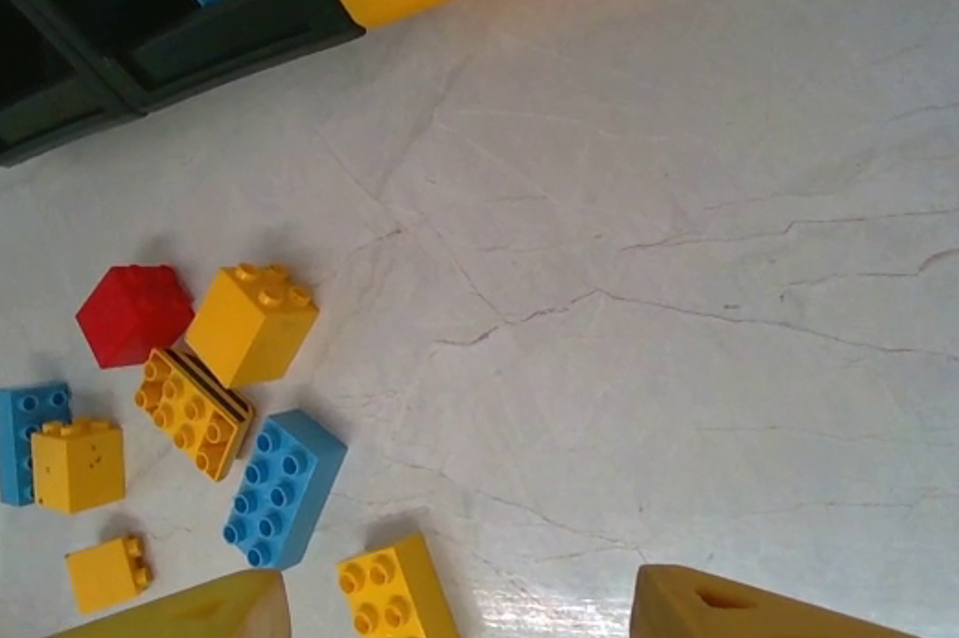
Query: If someone pokes the right side of the small blue brick seen at [297, 456] from the camera's perspective, does it slide closer or farther with respect to the yellow cube seen at [76, 456]?
Result: closer
Query: If the yellow brick seen at [256, 315] were in the middle of the frame, which direction, left or right, would the camera turn to put the yellow cube seen at [76, 456] there instead?
Result: left
Query: With pixel rows counted downward from the top edge, which has the larger row number, the yellow cube seen at [76, 456] or the yellow brick seen at [256, 315]?
Result: the yellow cube
